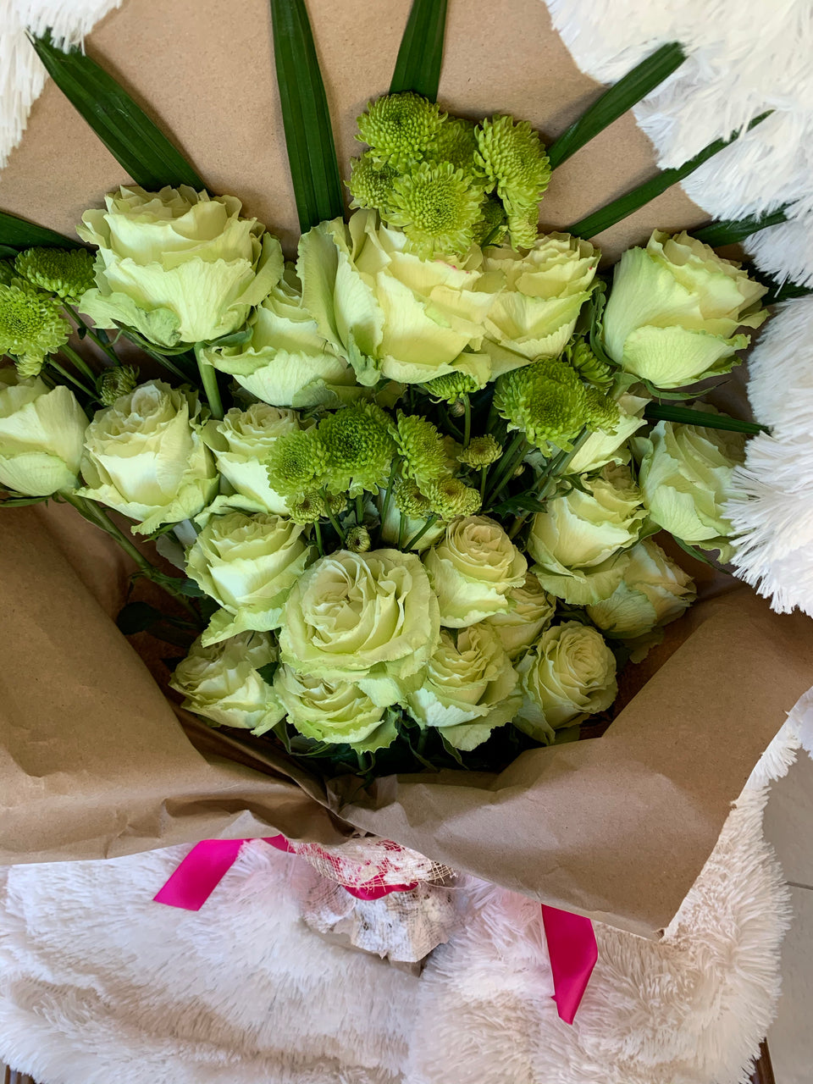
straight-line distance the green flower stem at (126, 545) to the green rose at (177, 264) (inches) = 5.9
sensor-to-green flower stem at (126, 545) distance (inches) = 16.2
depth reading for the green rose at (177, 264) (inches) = 11.9
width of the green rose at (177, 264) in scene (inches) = 2.4
